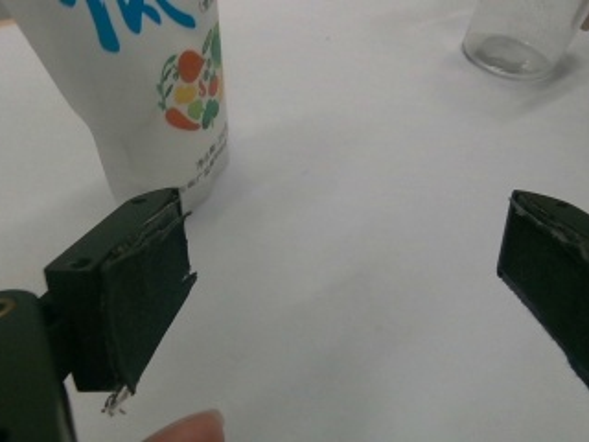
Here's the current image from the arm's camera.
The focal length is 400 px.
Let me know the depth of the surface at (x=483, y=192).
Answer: 0.237m from the camera.
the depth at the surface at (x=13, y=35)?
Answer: That's 0.325m.
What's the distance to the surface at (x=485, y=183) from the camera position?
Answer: Close to 0.243m.
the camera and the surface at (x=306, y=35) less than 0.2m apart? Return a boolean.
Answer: false
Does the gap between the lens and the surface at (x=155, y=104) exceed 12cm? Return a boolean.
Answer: true
